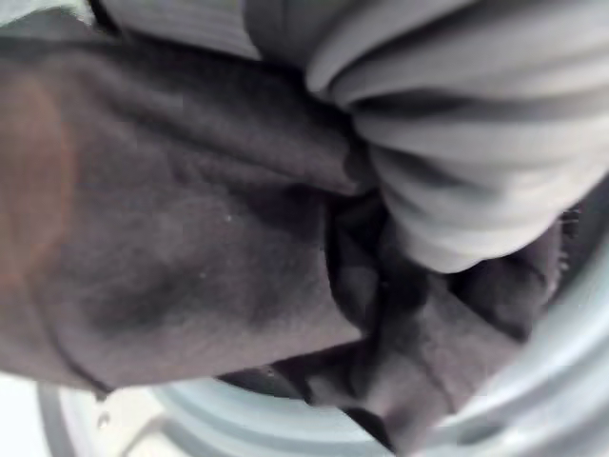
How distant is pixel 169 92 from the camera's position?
7.3 cm

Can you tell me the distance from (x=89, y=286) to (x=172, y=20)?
0.06 metres

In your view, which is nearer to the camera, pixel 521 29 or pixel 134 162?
pixel 521 29

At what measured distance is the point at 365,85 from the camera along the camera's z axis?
60 mm

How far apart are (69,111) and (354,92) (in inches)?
2.84

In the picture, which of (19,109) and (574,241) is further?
(574,241)

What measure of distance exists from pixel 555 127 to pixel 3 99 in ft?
0.40

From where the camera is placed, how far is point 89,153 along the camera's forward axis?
0.08 m

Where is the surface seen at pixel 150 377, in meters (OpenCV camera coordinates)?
(-0.042, 0.035, 0.079)

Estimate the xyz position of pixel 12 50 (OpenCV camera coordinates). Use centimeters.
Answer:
(-7.6, -4.9, 7.5)

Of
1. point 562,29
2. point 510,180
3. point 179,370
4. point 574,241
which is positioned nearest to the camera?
point 562,29

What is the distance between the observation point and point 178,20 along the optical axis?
0.06 metres

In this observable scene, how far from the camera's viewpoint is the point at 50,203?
2.95 inches

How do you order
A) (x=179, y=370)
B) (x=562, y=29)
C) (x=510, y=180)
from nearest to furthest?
(x=562, y=29) → (x=510, y=180) → (x=179, y=370)

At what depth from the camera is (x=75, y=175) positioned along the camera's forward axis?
77 millimetres

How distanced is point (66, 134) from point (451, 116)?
9.2cm

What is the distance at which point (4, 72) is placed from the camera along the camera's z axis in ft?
0.24

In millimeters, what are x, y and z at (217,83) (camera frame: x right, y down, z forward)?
(-23, -40, 74)

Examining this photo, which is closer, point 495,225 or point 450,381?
point 495,225

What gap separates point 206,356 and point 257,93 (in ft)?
0.23

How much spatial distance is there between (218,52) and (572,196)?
0.287ft

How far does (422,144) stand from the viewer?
60 millimetres

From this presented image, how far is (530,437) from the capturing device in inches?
4.27
